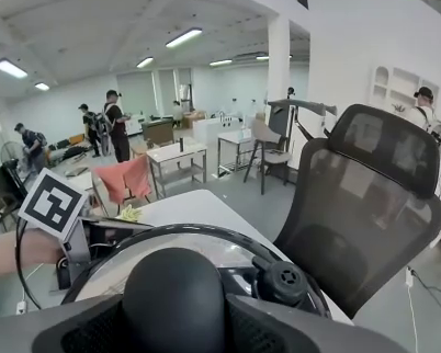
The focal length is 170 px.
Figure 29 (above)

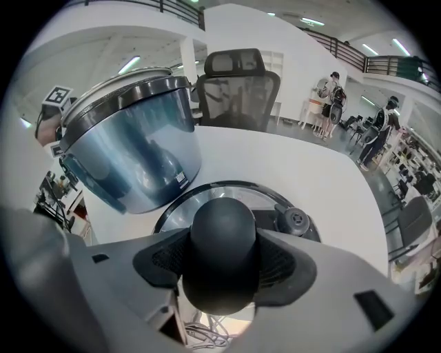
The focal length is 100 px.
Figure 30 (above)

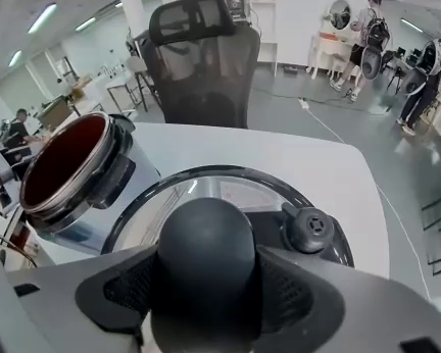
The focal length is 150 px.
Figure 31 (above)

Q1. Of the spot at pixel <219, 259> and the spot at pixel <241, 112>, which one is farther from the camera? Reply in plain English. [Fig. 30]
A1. Of the spot at pixel <241, 112> and the spot at pixel <219, 259>, the one sitting further away is the spot at pixel <241, 112>.

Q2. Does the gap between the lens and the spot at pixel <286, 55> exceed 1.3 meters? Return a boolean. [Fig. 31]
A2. True

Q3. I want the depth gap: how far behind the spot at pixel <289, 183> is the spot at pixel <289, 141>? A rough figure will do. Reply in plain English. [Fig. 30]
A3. The distance from the camera to the spot at pixel <289, 141> exceeds that to the spot at pixel <289, 183> by 0.1 meters.

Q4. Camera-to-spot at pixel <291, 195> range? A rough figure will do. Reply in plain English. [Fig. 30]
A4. The camera is separated from the spot at pixel <291, 195> by 0.2 meters.

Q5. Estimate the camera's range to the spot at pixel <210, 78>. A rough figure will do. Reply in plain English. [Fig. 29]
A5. The depth of the spot at pixel <210, 78> is 7.1 meters.

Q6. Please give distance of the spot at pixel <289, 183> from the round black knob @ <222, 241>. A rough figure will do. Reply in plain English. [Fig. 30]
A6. The estimated distance from the round black knob @ <222, 241> to the spot at pixel <289, 183> is 0.2 meters.

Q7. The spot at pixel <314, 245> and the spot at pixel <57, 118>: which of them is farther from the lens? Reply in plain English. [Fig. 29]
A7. When the spot at pixel <314, 245> and the spot at pixel <57, 118> are compared by camera distance, the farther is the spot at pixel <57, 118>.

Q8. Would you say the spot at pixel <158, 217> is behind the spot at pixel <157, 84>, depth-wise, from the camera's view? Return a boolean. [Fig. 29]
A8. False

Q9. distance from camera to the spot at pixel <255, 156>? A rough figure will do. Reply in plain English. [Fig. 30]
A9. The spot at pixel <255, 156> sits 0.3 meters from the camera.

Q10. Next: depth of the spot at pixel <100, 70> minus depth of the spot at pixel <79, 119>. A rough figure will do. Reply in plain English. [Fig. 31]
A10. Along the depth axis, the spot at pixel <100, 70> lies beyond the spot at pixel <79, 119> by 4.8 meters.

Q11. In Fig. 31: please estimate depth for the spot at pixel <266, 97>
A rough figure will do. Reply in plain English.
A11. The camera sees the spot at pixel <266, 97> at a depth of 2.1 meters.

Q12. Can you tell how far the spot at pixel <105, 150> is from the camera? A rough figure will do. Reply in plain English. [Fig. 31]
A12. The estimated depth of the spot at pixel <105, 150> from the camera is 0.2 meters.

